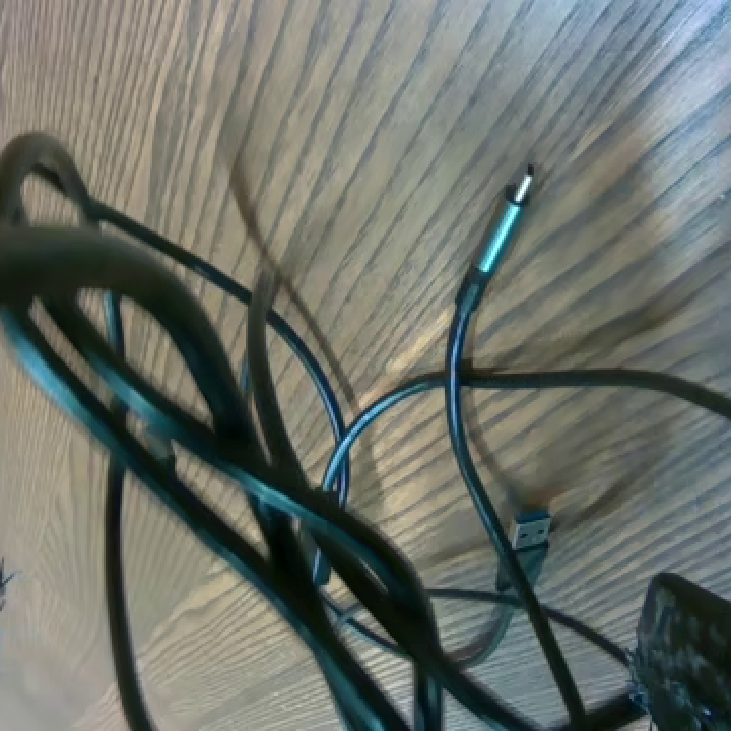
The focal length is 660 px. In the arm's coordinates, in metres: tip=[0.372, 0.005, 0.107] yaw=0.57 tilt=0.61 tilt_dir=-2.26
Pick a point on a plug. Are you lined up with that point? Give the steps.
Plug: pixel (528, 537)
Where the gripper would land if lowered straight down: (570, 286)
Gap right in the picture ≈ 0.007 m, ignoring height (the point only appears left of the landing spot because of the viewpoint)
Gap up in the picture ≈ -0.095 m
Picture right, in the arm's axes = (cos(yaw), sin(yaw)) = (cos(0.57), sin(0.57)) = (0.842, 0.540)
Picture up, in the arm's axes = (-sin(yaw), cos(yaw)) = (-0.540, 0.842)
Move = gap right * picture right + gap up * picture up = 0.007 * (0.842, 0.540) + (-0.095) * (-0.540, 0.842) = (0.057, -0.076) m
Target = tip + move = (0.372, 0.005) + (0.057, -0.076) = (0.429, -0.071) m
Length of the move = sqrt(0.057^2 + (-0.076)^2) = 0.095 m
Lined up (within 0.02 m)? 0.095 >= 0.02, so no
